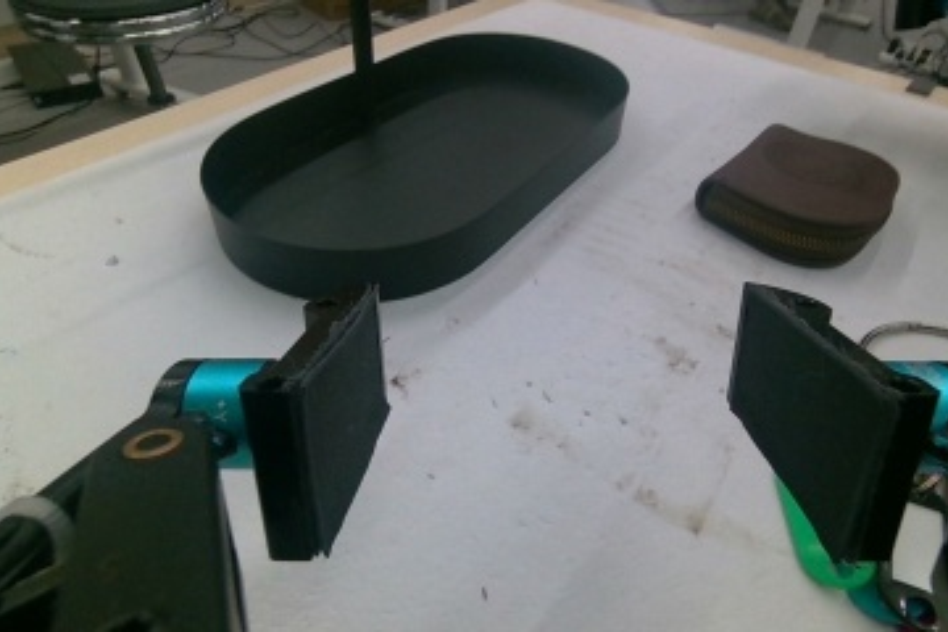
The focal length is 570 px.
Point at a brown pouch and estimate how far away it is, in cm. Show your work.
Location: (801, 193)
Edge pixels: (725, 165), (881, 228)
Size in the image = √((881 - 725)² + (228 - 165)²) = 168 px
Physical size ≈ 8.4 cm
Distance from the camera = focal length × physical size / size in the image = 570 × 8.4 / 168 = 28.5 cm
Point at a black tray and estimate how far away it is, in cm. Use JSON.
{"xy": [383, 177], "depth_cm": 33.2}
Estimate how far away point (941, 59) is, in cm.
235.7
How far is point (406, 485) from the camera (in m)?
0.193
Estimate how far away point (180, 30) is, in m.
0.916
